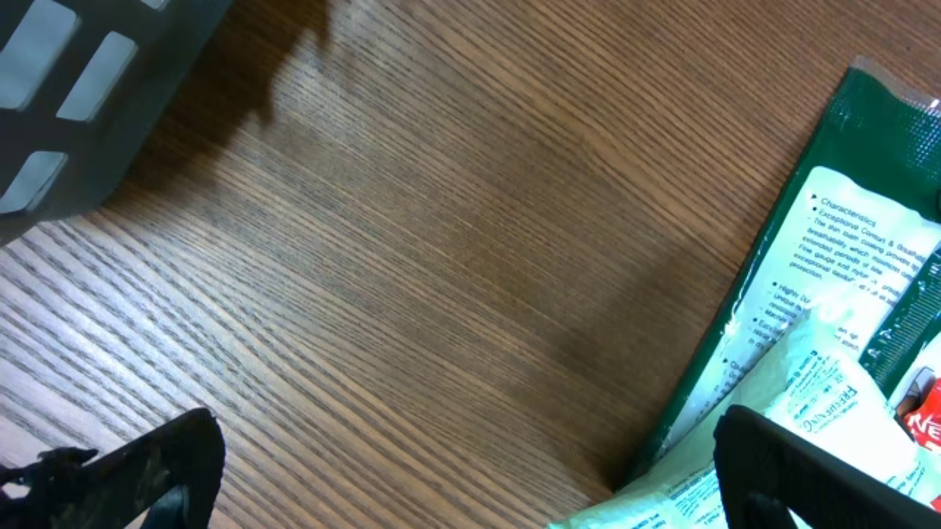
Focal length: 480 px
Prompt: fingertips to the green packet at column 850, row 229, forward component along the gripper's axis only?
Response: 3.6 inches

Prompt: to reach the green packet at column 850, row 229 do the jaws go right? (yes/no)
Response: yes

